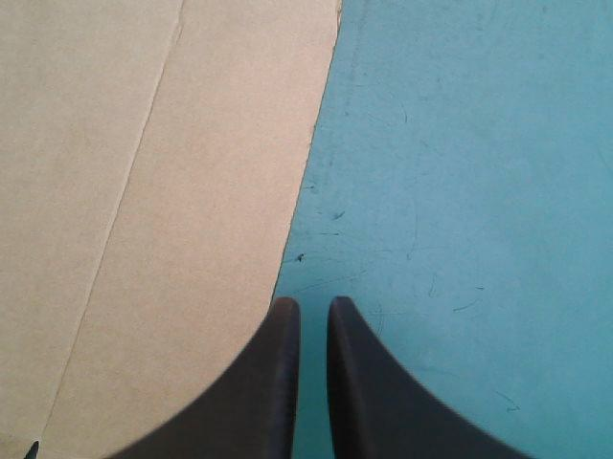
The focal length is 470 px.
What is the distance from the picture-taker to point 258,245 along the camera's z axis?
26.9 centimetres

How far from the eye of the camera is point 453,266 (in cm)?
26.8

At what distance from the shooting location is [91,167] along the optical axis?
276 millimetres

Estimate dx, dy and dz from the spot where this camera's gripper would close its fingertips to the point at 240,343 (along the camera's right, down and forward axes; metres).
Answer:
(-0.036, 0.042, 0.136)

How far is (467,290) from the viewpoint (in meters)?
0.266

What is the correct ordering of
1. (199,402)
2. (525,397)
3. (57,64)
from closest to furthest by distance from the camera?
(199,402), (525,397), (57,64)

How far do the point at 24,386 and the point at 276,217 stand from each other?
0.160 meters

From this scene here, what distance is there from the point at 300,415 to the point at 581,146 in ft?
0.731

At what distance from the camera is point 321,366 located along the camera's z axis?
0.845ft

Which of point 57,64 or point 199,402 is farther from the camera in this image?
point 57,64

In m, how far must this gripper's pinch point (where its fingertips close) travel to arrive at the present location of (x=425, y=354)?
0.159

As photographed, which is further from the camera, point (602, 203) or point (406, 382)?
point (602, 203)

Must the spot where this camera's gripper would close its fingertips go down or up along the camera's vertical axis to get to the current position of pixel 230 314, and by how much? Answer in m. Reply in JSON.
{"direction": "down", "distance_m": 0.027}

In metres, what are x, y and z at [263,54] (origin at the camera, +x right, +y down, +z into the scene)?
(-0.026, -0.095, 0.292)

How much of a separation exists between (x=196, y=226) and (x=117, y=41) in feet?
0.413

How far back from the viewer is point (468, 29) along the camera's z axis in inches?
11.67

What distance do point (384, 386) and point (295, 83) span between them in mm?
236

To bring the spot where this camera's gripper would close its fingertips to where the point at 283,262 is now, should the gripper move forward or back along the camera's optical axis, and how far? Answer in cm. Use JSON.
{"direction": "forward", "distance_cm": 14.6}

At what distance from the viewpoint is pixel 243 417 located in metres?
0.069

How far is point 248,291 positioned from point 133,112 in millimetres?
127

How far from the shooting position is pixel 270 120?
0.284m

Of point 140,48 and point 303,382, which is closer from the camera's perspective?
point 303,382

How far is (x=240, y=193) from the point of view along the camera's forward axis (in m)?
0.275

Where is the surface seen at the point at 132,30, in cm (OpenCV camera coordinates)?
(-10.6, -10.9, 29.3)

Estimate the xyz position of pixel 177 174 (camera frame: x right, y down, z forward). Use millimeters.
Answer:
(-74, -19, 276)

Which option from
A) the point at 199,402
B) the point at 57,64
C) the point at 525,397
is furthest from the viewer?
the point at 57,64

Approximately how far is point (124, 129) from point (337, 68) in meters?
0.133
